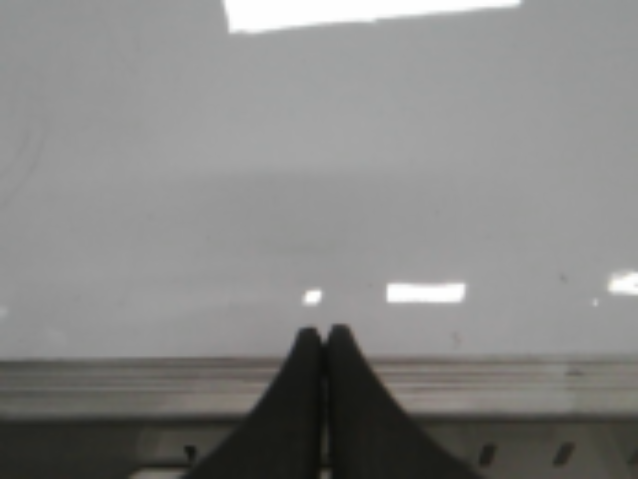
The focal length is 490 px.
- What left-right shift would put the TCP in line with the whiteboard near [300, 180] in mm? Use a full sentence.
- The horizontal offset in the image from the tool tip to the whiteboard near [300, 180] is 8 millimeters left.
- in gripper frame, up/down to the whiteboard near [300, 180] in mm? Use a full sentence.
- In tool coordinates, the vertical delta from the gripper's pointing axis to the whiteboard near [300, 180] is 28 millimeters up.
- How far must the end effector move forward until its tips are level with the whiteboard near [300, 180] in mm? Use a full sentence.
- Looking down the gripper's axis, the fingertips are behind the whiteboard near [300, 180] by 65 millimeters.
